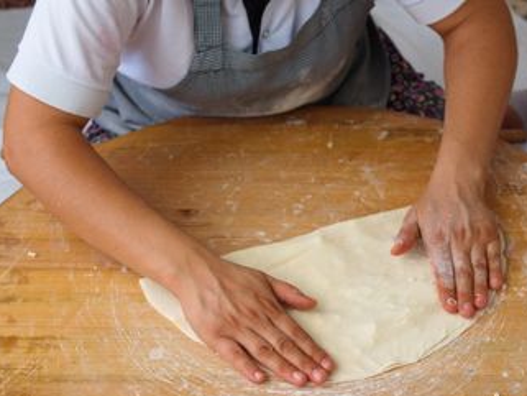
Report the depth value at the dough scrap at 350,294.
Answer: 53.4 in
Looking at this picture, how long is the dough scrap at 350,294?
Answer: 14.2 in
